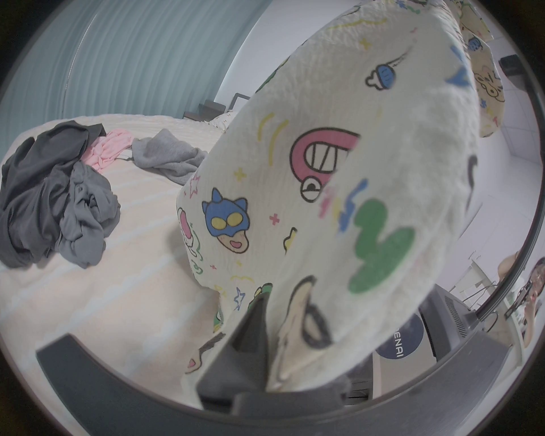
**Question:** Depth estimate for the spot at (194, 329), please.
**Answer:** 5.1 inches

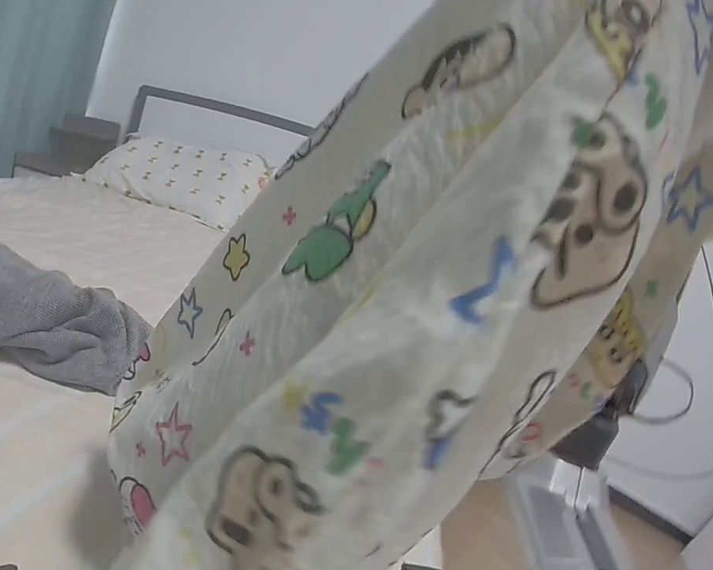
**Question:** Depth estimate for the spot at (303, 51), please.
**Answer:** 60.7 inches

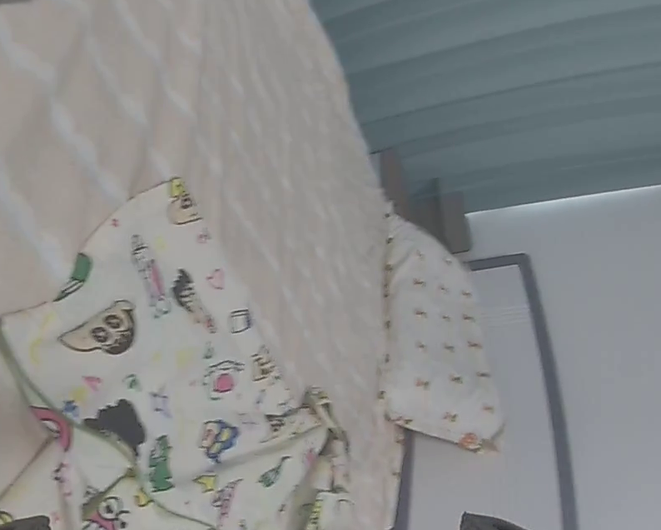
**Question:** Depth estimate for the spot at (310, 272), please.
**Answer:** 25.9 inches

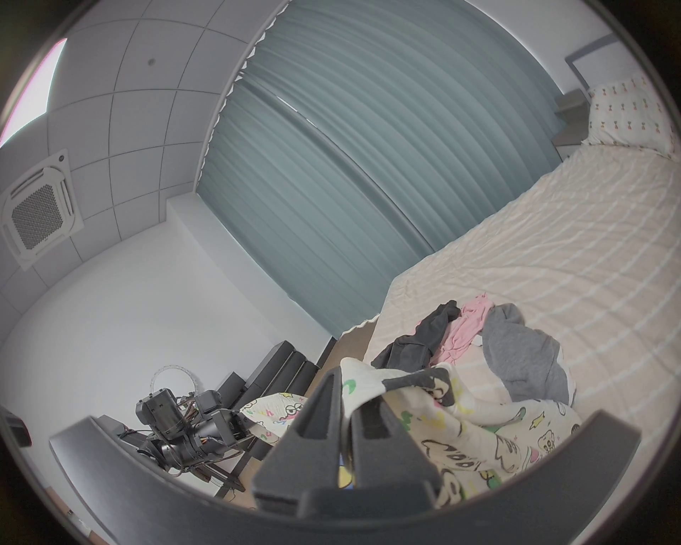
**Question:** Depth estimate for the spot at (237, 217), please.
**Answer:** 78.7 inches

